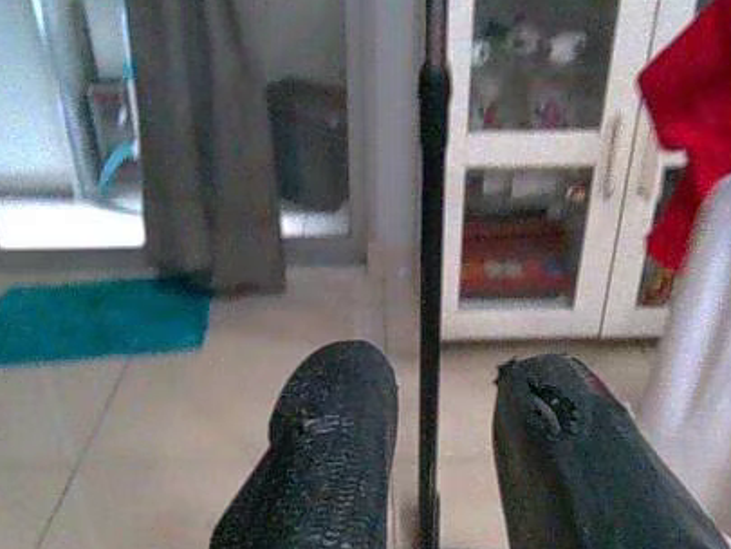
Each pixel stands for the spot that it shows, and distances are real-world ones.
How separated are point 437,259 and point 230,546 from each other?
658 millimetres

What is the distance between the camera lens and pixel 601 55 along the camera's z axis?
1.22 meters

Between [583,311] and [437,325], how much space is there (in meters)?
0.72

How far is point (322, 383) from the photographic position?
0.257 ft

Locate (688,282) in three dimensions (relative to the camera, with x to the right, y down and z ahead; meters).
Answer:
(0.180, 0.005, 0.403)

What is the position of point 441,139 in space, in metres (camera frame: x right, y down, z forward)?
(0.068, -0.118, 0.659)

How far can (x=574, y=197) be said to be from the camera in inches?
51.34

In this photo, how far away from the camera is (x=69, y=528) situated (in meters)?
1.06

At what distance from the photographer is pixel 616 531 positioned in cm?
5.9

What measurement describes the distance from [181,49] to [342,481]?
1354mm

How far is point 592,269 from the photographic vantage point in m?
1.34

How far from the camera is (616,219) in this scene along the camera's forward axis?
1.30 metres

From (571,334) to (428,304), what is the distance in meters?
0.76

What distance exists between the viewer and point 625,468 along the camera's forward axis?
66 millimetres

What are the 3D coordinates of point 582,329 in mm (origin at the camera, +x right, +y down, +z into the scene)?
(416, 107, 1392)

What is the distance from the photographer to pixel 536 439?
7.1 cm

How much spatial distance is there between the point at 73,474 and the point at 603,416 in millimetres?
1231
